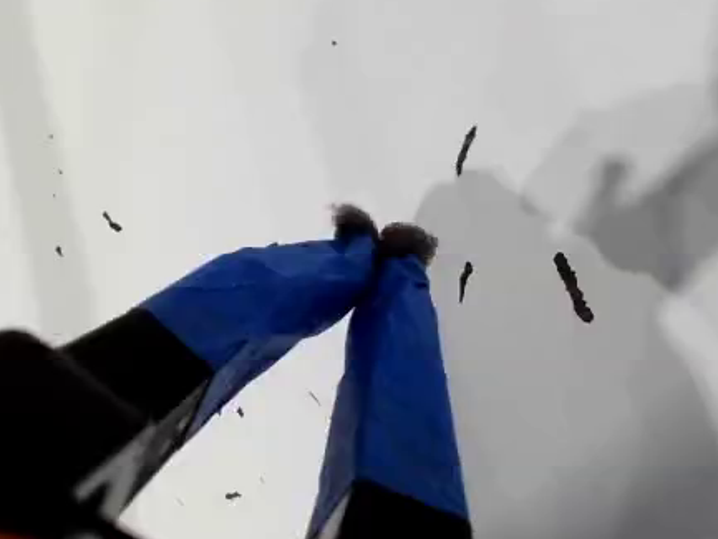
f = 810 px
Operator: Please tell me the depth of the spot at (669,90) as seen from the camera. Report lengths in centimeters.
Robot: approximately 15 cm
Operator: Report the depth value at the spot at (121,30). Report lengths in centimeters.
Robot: approximately 25 cm
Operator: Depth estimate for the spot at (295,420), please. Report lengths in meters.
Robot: approximately 0.22 m
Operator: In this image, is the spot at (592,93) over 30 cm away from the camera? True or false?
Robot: false
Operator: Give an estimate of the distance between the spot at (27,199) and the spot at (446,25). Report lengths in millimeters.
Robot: approximately 181 mm
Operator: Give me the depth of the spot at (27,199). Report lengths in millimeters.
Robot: approximately 293 mm
